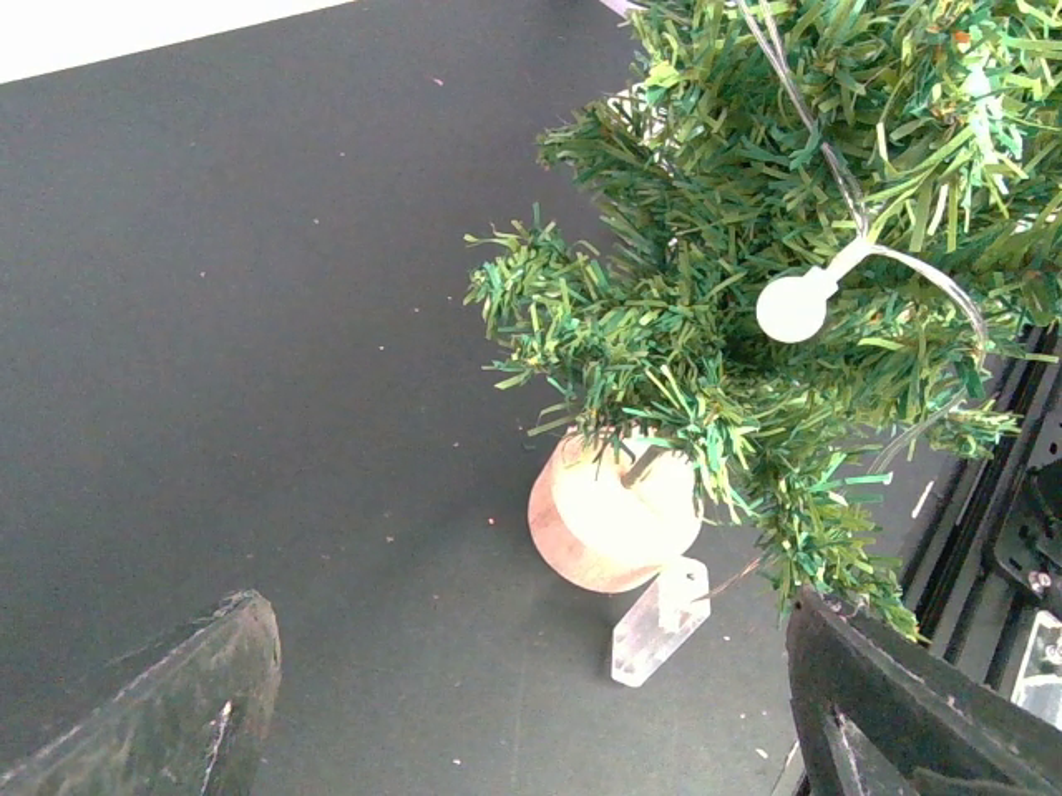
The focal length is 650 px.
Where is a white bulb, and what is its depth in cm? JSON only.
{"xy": [790, 305], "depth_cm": 15.2}
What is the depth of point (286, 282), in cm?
44.7
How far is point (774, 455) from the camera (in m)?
0.190
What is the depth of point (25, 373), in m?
0.367
